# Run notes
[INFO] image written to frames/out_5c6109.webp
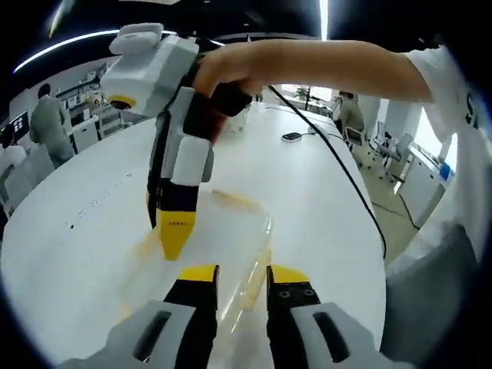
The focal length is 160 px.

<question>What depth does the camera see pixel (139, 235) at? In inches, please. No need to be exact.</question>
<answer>about 9 inches</answer>
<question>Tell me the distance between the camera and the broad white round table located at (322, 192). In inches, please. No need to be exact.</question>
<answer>about 14 inches</answer>
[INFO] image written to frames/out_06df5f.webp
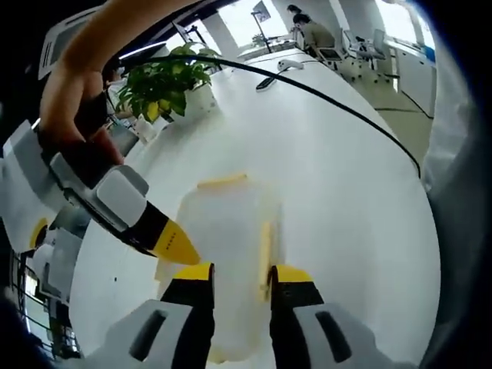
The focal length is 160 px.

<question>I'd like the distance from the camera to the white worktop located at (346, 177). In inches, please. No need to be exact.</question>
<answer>about 8 inches</answer>
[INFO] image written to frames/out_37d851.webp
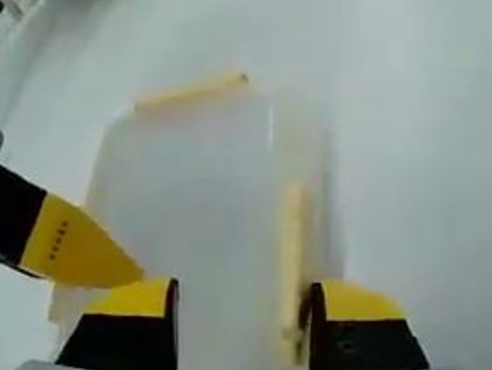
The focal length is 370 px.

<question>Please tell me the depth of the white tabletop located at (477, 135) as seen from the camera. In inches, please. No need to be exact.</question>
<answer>about 7 inches</answer>
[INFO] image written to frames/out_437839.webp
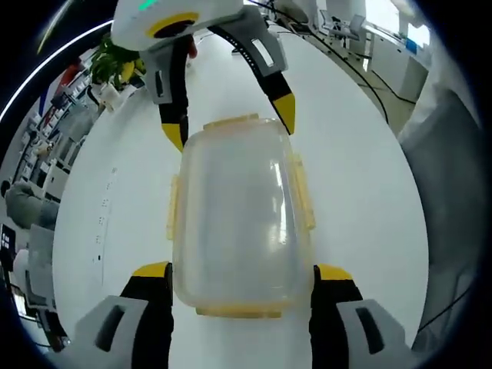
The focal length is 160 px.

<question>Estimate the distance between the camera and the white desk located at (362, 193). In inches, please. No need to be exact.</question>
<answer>about 7 inches</answer>
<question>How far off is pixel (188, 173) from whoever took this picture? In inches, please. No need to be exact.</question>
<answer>about 5 inches</answer>
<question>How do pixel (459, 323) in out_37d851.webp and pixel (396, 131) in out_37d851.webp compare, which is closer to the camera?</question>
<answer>pixel (459, 323) in out_37d851.webp</answer>
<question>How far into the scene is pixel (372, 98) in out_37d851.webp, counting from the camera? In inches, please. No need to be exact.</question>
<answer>about 8 inches</answer>
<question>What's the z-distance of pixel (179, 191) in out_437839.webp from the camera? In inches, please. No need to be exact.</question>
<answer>about 5 inches</answer>
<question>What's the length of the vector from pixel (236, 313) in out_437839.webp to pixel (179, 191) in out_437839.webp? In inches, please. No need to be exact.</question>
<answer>about 4 inches</answer>
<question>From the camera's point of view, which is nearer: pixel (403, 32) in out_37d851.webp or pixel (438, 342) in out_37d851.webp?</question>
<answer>pixel (438, 342) in out_37d851.webp</answer>
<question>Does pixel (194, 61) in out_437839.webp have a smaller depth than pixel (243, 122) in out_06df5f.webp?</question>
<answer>nope</answer>
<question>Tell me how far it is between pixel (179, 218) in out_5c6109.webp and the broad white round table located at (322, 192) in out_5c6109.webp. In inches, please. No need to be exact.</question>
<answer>about 13 inches</answer>
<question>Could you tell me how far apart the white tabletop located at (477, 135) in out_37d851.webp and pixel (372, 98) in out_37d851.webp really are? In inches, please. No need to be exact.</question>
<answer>about 3 inches</answer>
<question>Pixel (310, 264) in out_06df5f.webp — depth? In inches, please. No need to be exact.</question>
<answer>about 6 inches</answer>
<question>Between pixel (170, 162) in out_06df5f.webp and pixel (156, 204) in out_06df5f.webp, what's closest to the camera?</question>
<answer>pixel (156, 204) in out_06df5f.webp</answer>
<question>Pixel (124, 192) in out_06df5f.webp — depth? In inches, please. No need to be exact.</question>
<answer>about 3 inches</answer>
